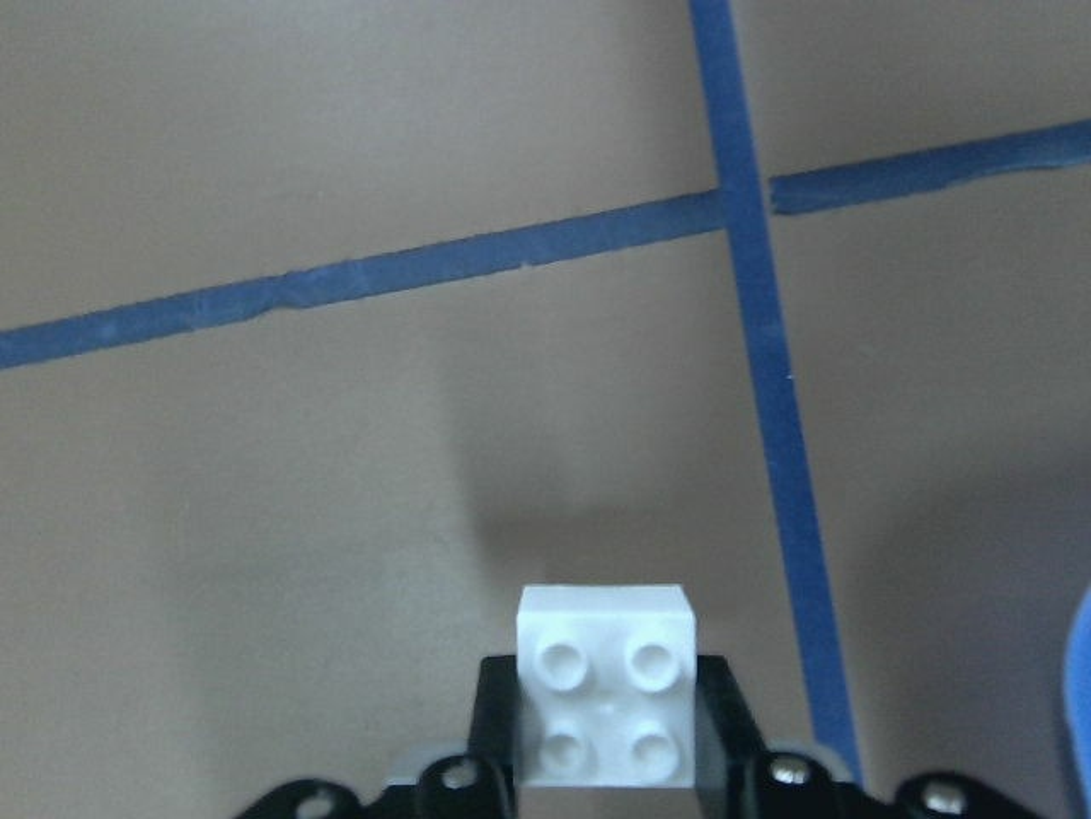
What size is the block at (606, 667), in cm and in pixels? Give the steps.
True span ≈ 3.5 cm
Edge pixels: (606, 587), (606, 785)
Apparent span = 785 - 587 = 198 px
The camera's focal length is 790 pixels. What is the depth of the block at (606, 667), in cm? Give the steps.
Depth = focal length × true span / apparent span = 790 × 3.5 / 198 = 14.0 cm
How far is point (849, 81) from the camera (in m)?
0.203
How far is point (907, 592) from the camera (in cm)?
20.3
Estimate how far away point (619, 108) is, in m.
0.209
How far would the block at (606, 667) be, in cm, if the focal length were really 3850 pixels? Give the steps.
Depth = focal length × true span / apparent span = 3850 × 3.5 / 198 = 68.1 cm
